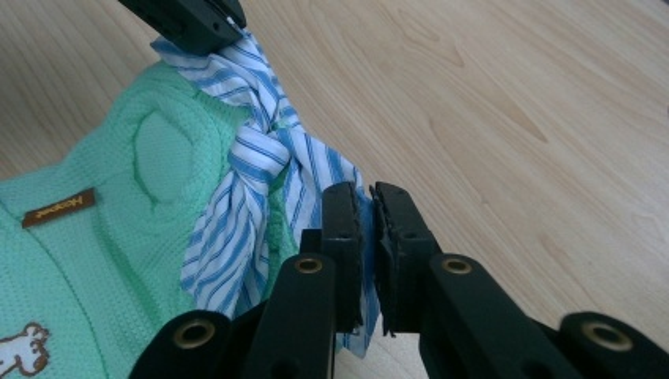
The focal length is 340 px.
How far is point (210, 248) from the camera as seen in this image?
0.108 meters

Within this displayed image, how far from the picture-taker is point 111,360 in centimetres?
14.6

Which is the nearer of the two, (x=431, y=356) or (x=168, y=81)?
(x=431, y=356)

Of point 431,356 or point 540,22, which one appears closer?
point 431,356

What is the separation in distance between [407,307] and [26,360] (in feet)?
0.552

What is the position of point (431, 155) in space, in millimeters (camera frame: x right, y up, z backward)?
(57, 20, -200)

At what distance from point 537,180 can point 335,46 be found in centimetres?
14.9

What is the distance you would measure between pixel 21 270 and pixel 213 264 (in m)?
0.118

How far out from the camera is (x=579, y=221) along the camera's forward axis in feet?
0.637

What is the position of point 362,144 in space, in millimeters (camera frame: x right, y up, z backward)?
(16, 26, -199)

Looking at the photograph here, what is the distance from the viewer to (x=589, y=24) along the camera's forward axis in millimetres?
254

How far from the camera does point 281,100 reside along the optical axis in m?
0.116

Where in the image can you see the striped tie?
(363,213)

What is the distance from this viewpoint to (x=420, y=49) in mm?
229

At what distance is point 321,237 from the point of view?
0.082m

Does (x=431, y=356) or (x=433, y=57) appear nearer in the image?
(x=431, y=356)

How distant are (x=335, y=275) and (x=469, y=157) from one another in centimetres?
16.1

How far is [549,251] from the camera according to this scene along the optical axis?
0.186m
